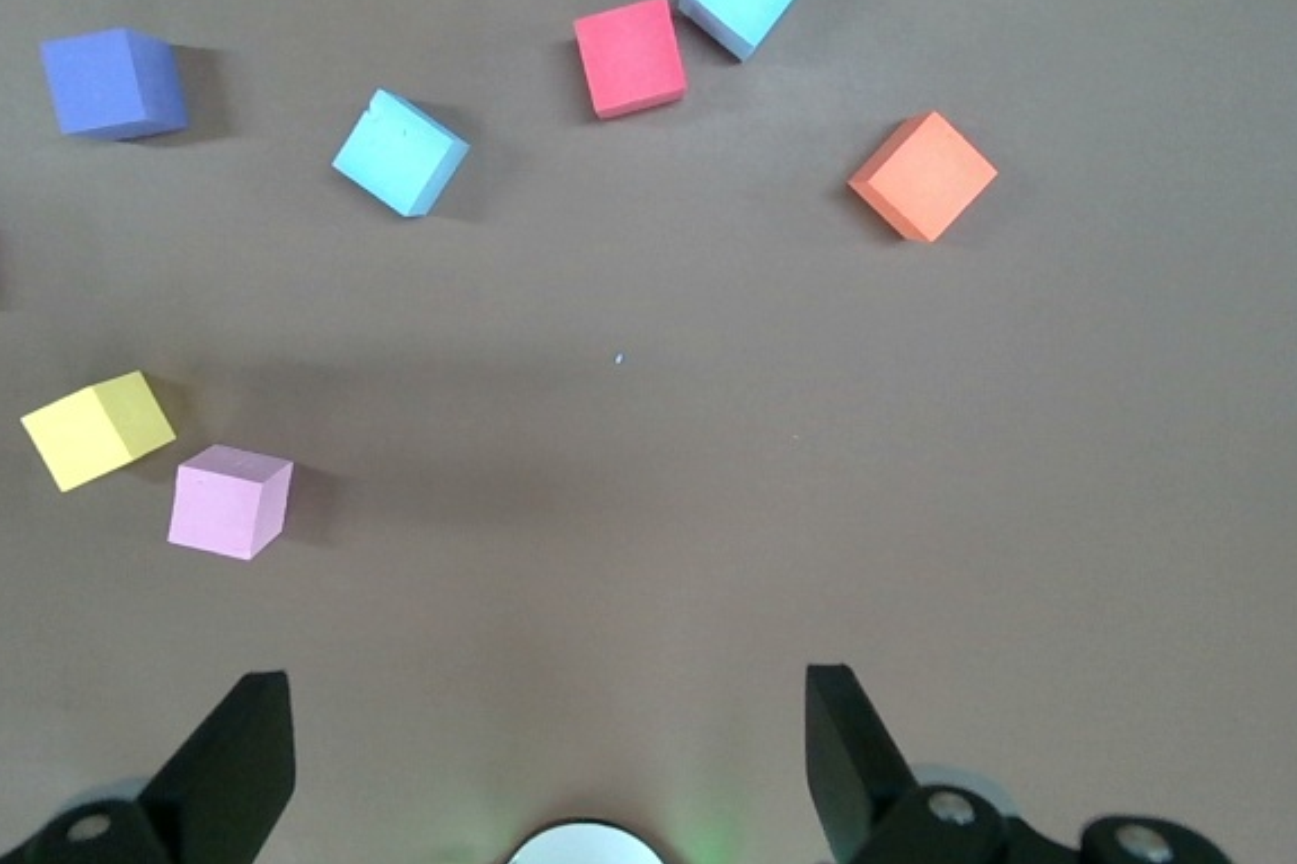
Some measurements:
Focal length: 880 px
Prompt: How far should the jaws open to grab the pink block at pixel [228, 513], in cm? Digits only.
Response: 7.9

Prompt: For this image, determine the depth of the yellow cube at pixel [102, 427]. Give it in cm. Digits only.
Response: 61.2

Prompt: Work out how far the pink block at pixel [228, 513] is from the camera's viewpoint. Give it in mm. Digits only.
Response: 625

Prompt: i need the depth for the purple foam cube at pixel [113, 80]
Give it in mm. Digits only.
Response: 575

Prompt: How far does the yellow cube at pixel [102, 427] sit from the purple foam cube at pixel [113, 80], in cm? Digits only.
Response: 23.8

